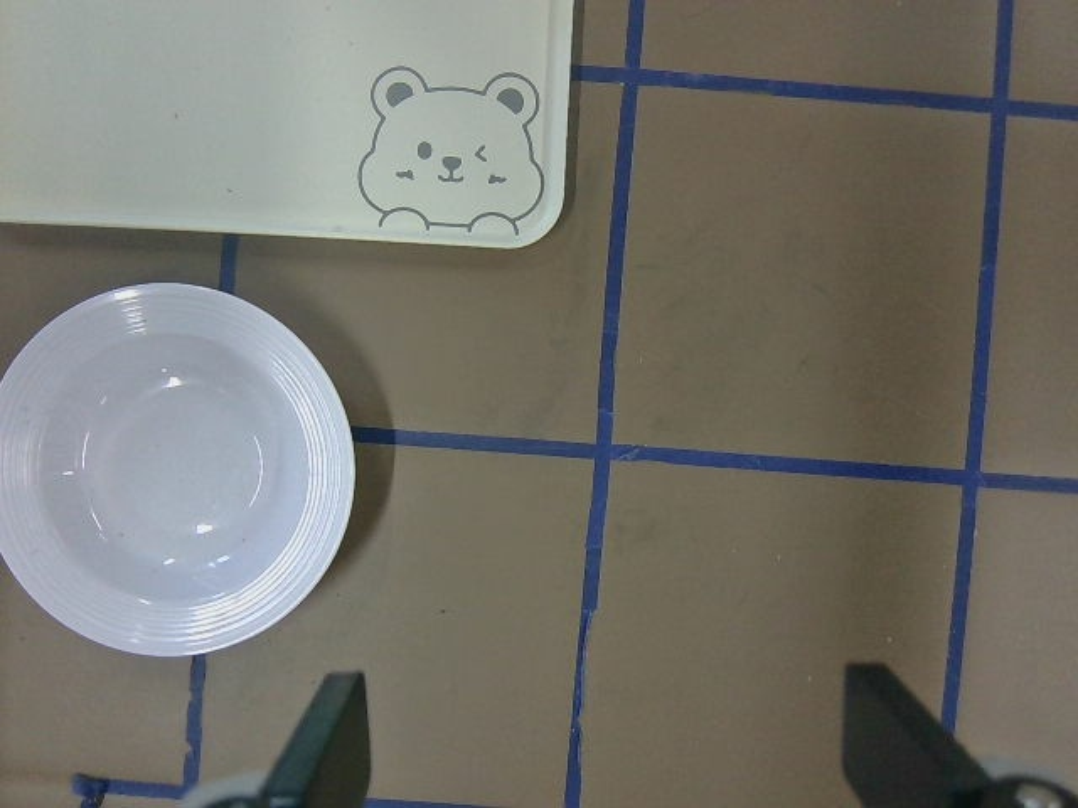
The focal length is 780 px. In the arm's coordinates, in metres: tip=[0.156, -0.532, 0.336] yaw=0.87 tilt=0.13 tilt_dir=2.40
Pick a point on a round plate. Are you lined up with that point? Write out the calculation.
Round plate: at (177, 462)
Spot straight below the gripper: (562, 514)
Gap right in the picture ≈ -0.244 m
Gap up in the picture ≈ 0.039 m
Picture right, in the arm's axes = (cos(yaw), sin(yaw)) = (cos(0.87), sin(0.87)) = (0.645, 0.764)
Picture up, in the arm's axes = (-sin(yaw), cos(yaw)) = (-0.764, 0.645)
Move = gap right × picture right + gap up × picture up = -0.244 × (0.645, 0.764) + 0.039 × (-0.764, 0.645) = (-0.187, -0.161) m
Target = tip + move = (0.156, -0.532) + (-0.187, -0.161) = (-0.031, -0.693) m
Distance to move = √((-0.187)² + (-0.161)²) = 0.247 m
Lined up (within 0.02 m)? 0.247 ≥ 0.02, so no
